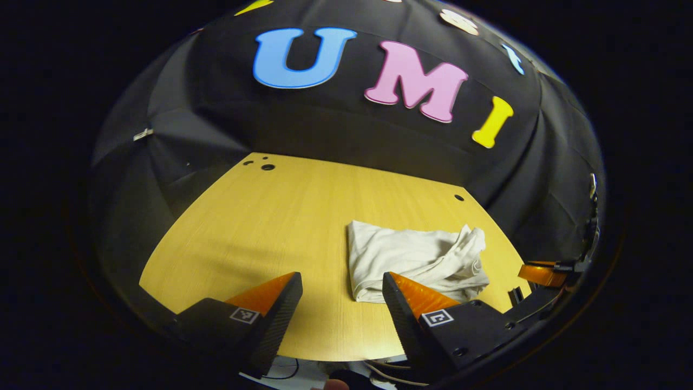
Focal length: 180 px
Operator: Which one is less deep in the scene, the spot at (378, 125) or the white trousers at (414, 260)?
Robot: the white trousers at (414, 260)
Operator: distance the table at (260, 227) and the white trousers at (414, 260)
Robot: approx. 14 in
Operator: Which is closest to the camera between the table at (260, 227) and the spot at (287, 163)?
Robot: the table at (260, 227)
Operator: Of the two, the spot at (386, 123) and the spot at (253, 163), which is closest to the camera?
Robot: the spot at (386, 123)
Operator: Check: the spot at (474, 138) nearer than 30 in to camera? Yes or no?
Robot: yes
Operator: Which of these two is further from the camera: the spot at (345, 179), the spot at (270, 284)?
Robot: the spot at (345, 179)
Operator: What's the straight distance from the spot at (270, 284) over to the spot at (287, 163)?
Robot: approx. 23 in
